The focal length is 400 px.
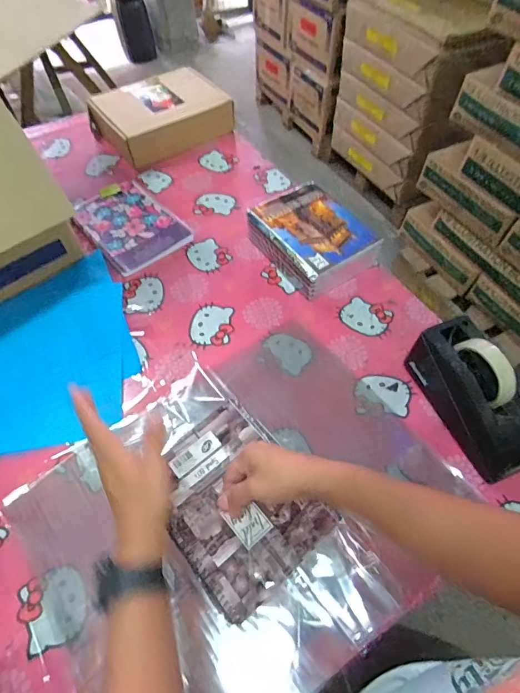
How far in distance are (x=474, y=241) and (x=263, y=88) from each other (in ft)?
5.493

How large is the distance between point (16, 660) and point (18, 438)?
261 mm

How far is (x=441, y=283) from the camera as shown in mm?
1647

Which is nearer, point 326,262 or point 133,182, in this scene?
point 326,262

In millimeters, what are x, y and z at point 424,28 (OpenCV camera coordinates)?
(573, -1106, 1400)

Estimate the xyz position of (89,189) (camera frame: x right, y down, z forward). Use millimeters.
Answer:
(-366, -337, 865)

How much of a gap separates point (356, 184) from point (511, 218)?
99.4cm

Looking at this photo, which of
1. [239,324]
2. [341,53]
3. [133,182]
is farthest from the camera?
[341,53]

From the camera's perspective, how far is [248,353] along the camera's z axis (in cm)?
63.7

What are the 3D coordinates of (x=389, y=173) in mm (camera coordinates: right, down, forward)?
(602, -804, 1869)

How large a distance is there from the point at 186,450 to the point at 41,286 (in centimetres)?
43.8

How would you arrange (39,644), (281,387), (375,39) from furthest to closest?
(375,39)
(281,387)
(39,644)

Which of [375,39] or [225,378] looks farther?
[375,39]

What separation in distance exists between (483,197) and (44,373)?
1429 mm

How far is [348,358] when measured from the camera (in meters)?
0.633

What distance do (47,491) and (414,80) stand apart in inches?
70.58

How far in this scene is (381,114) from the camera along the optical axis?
175.6 cm

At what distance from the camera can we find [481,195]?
1364mm

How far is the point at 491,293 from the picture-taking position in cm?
148.8

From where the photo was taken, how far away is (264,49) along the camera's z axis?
2.297 metres

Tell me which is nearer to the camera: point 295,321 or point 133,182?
point 295,321

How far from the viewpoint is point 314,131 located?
224.3cm

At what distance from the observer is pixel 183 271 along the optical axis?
733 millimetres
